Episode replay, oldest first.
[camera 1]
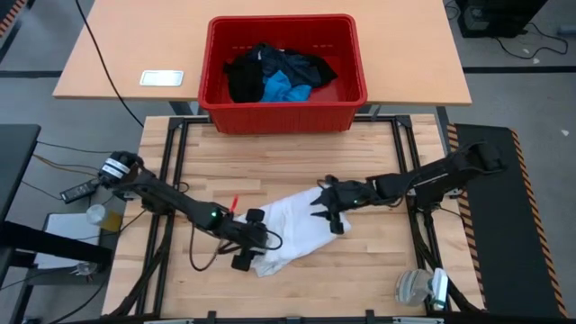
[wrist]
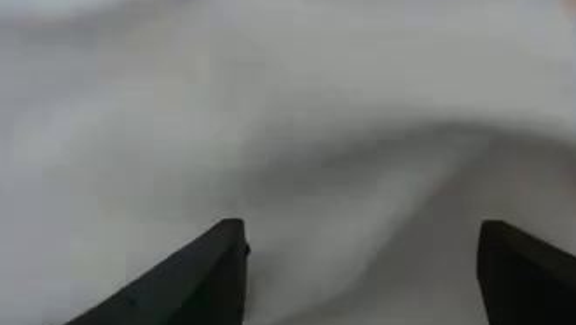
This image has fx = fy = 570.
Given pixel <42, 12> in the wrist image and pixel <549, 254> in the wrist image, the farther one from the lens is pixel <42, 12> in the wrist image.
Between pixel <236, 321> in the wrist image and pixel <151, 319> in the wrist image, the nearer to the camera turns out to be pixel <151, 319> in the wrist image.
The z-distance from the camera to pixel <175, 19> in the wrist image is 6.3 inches.
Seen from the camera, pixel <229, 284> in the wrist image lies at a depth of 3.5 inches.
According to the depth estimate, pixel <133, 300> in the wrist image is 2.9 inches from the camera.
